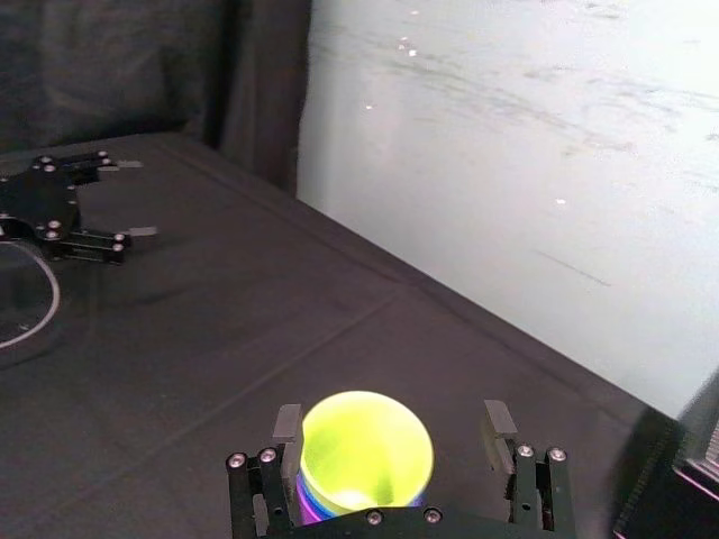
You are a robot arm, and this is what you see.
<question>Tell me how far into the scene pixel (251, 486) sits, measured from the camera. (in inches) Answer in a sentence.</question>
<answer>The camera depth at pixel (251, 486) is 5.8 inches.</answer>
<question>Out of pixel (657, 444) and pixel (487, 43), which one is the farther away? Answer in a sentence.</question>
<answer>For pixel (657, 444) versus pixel (487, 43), the deeper object is pixel (487, 43).</answer>
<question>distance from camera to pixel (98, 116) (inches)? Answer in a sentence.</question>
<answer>The distance from the camera to pixel (98, 116) is 28.1 inches.</answer>
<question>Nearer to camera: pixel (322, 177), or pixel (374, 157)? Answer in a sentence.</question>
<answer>Of pixel (322, 177) and pixel (374, 157), nearest the camera position is pixel (374, 157).</answer>
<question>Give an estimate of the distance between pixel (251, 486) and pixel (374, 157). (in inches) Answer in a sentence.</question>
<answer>The distance from pixel (251, 486) to pixel (374, 157) is 31.0 inches.</answer>
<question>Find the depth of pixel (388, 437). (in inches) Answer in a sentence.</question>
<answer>The distance from the camera to pixel (388, 437) comes out to 9.5 inches.</answer>
